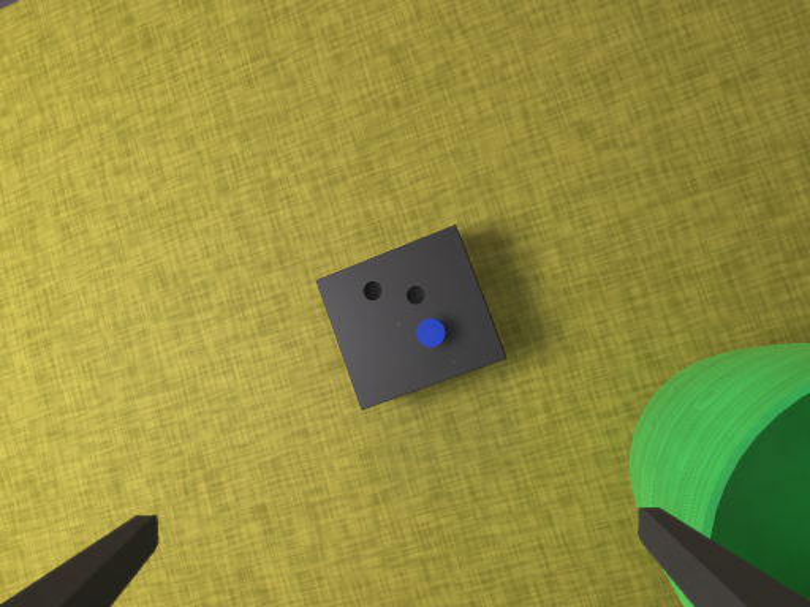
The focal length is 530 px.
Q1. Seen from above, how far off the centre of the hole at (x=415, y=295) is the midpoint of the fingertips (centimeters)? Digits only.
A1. 5.6

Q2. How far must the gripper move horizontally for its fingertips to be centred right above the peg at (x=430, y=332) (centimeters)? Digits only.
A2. 3.7

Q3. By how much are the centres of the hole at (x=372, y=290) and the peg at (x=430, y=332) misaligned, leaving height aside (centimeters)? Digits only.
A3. 3.4

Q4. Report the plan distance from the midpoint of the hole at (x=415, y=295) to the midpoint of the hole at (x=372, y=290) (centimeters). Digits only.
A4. 2.0

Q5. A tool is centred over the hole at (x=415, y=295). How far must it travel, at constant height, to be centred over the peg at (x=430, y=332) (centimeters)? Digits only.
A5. 1.9

